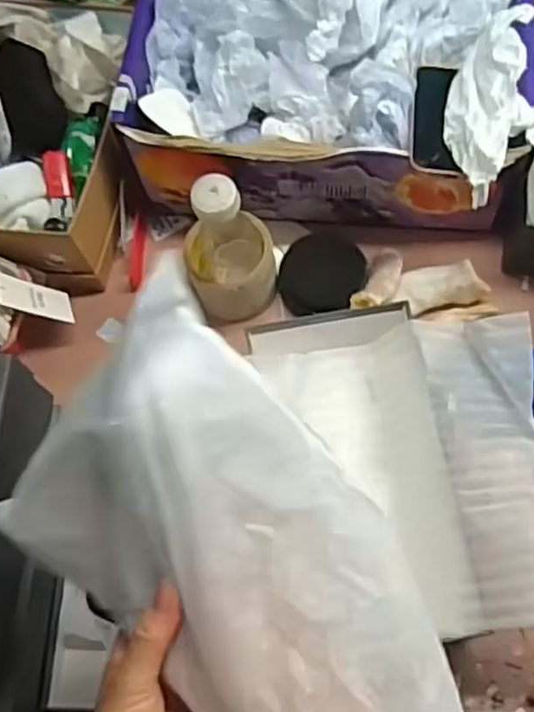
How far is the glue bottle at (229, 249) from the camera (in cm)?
66.3
